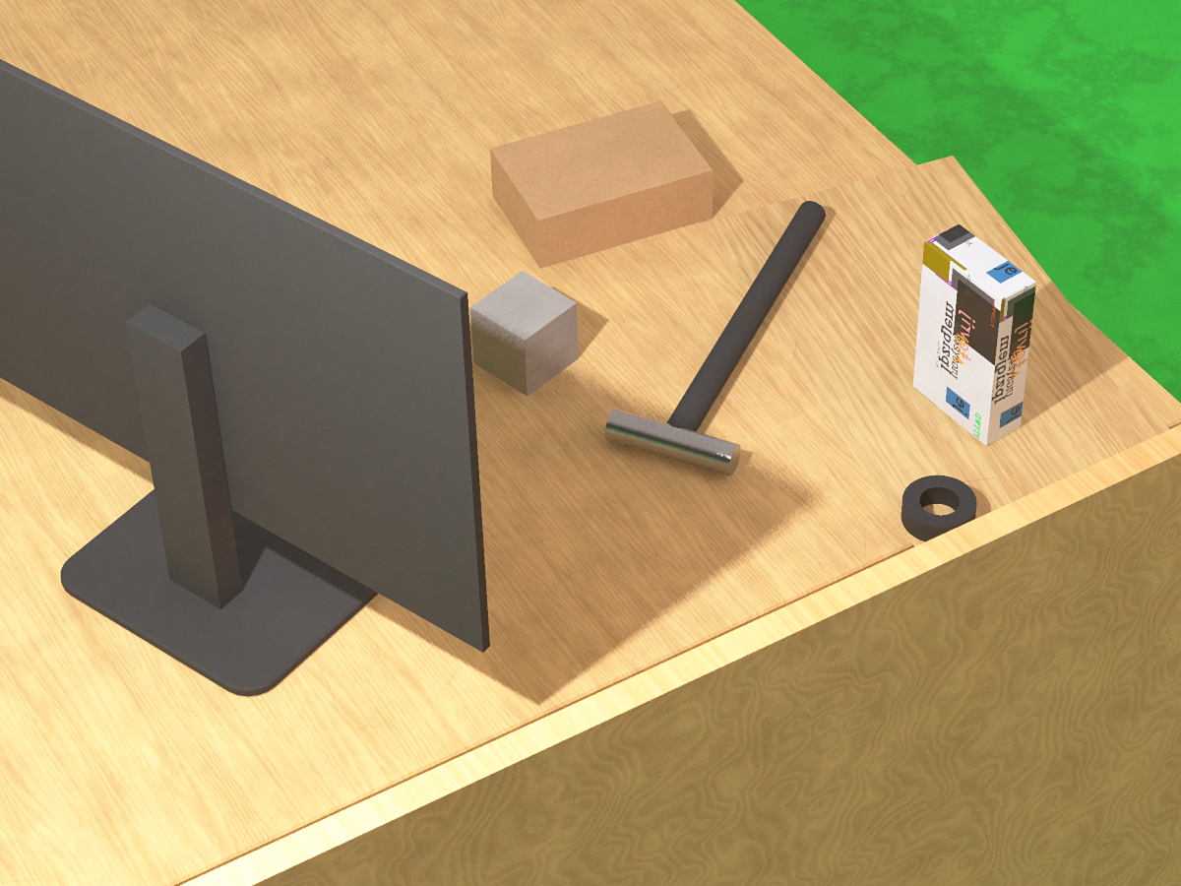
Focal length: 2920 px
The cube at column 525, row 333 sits 8.0 feet from the camera.
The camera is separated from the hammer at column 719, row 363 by 8.1 feet.
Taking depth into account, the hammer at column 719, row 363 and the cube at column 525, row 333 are 0.5 feet apart.
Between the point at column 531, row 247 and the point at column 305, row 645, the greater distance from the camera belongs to the point at column 531, row 247.
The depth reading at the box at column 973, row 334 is 7.7 feet.
